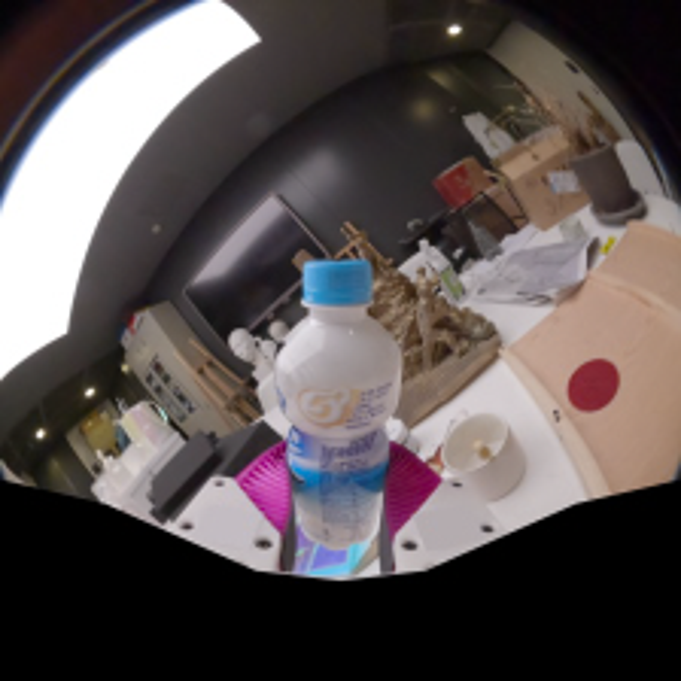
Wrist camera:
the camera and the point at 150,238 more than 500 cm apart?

no

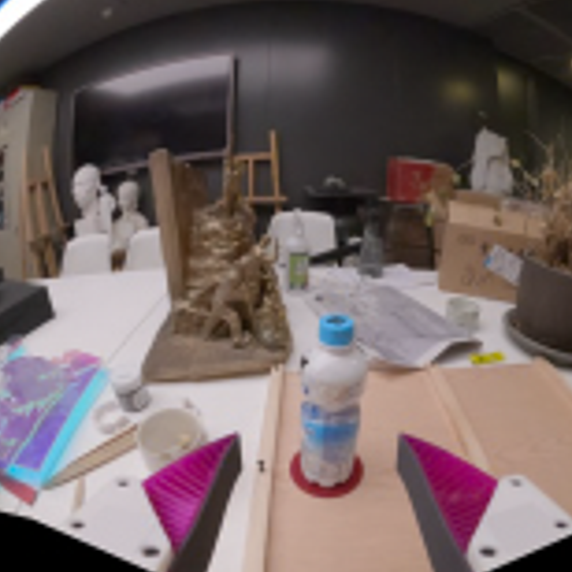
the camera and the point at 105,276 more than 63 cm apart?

yes

